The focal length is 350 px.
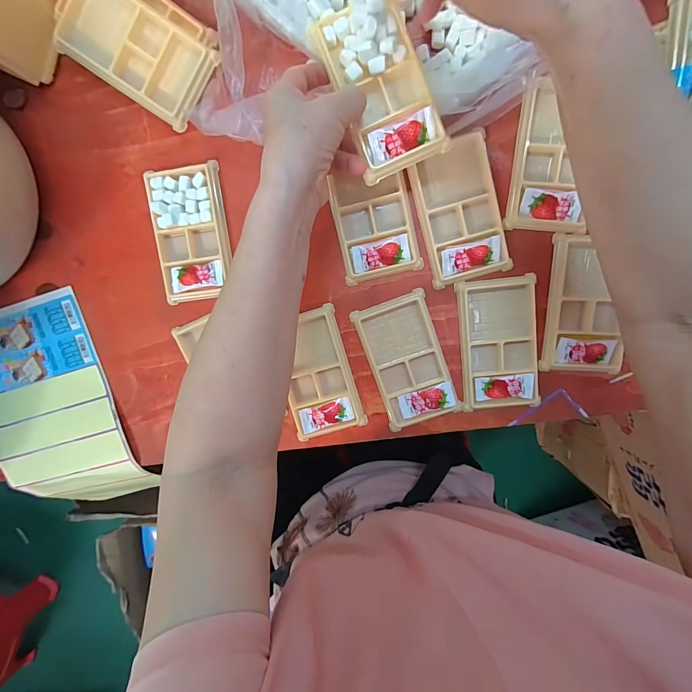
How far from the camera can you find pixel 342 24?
288 mm

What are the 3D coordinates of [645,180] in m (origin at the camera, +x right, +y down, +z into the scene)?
(0.178, -0.098, 0.205)

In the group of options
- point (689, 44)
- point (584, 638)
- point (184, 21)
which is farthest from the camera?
point (184, 21)

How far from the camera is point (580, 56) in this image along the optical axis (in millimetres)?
198

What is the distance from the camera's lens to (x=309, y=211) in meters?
0.269

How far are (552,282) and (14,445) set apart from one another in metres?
0.650

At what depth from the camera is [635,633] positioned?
17.4cm

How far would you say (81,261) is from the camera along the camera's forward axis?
1.262 ft

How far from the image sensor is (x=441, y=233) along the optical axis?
35.9cm

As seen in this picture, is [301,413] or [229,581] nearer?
[229,581]

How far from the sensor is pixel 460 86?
0.314 meters

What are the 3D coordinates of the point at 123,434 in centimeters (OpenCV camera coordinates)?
(-26.2, 10.4, 40.7)

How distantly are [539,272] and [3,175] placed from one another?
1.671ft

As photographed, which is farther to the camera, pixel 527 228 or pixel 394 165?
pixel 527 228

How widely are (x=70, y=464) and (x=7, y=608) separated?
47.35 inches

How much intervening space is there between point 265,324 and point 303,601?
0.640 feet

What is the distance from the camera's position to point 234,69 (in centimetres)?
31.8

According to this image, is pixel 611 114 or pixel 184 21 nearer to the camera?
pixel 611 114

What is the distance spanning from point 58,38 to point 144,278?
0.737ft

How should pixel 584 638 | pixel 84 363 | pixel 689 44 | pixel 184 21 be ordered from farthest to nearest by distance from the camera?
pixel 84 363
pixel 184 21
pixel 689 44
pixel 584 638

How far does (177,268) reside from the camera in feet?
1.218

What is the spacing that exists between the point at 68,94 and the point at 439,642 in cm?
58.5

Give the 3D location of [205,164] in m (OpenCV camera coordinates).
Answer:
(-0.144, -0.186, 0.353)
